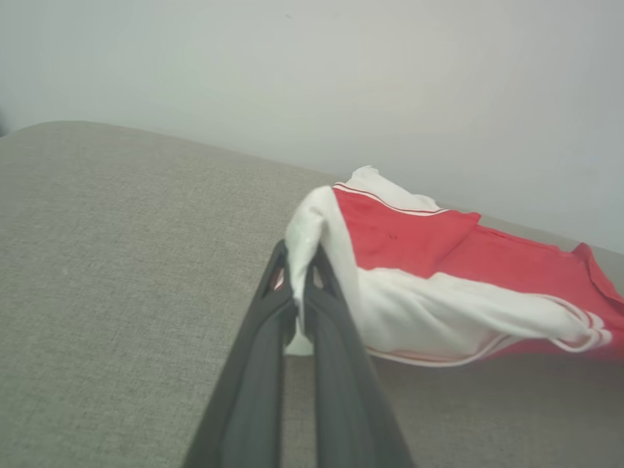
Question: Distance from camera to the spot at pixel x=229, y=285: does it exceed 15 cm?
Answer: Yes

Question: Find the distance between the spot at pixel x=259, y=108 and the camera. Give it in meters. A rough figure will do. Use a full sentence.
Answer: From the lens, the spot at pixel x=259, y=108 is about 0.58 m away.

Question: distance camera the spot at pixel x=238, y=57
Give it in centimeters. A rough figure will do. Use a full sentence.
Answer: The spot at pixel x=238, y=57 sits 52 cm from the camera.

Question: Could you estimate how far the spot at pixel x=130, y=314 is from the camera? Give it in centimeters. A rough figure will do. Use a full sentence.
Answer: The camera sees the spot at pixel x=130, y=314 at a depth of 22 cm.

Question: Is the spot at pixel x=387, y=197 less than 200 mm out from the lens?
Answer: No

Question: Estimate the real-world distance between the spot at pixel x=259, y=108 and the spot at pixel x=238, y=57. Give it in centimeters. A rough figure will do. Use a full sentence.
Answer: Between the spot at pixel x=259, y=108 and the spot at pixel x=238, y=57, the distance is 9 cm.

